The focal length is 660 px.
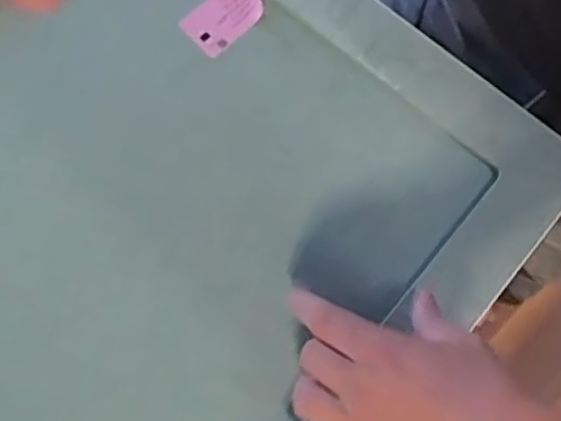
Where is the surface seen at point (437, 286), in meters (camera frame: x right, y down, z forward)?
(0.109, 0.053, 0.456)

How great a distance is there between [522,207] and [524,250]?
31mm

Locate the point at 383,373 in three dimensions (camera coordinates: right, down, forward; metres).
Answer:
(0.056, 0.089, 0.358)

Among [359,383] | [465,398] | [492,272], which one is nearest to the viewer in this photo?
[465,398]

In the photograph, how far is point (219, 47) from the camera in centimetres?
51.0

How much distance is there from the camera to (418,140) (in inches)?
19.06

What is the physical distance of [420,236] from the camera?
46.7 centimetres

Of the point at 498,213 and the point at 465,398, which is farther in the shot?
the point at 498,213

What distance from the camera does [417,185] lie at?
1.565 ft

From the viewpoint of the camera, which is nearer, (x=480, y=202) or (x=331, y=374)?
(x=331, y=374)

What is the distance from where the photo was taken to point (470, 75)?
1.595ft

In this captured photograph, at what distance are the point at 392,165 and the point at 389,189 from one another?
18 millimetres

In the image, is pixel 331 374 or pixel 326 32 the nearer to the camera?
pixel 331 374

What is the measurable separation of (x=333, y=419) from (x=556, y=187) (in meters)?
0.232

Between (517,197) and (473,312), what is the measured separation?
89mm

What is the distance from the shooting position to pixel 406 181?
0.479 meters

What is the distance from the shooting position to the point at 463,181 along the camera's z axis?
47.3 cm

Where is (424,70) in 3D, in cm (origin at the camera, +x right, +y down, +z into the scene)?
(10.7, -10.4, 49.1)

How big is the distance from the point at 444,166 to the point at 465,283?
3.38 inches

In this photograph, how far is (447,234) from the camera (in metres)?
0.466

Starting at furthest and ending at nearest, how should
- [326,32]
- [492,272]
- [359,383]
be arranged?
[326,32]
[492,272]
[359,383]

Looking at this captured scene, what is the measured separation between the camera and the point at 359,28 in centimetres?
49.9

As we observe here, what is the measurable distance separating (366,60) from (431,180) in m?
0.101
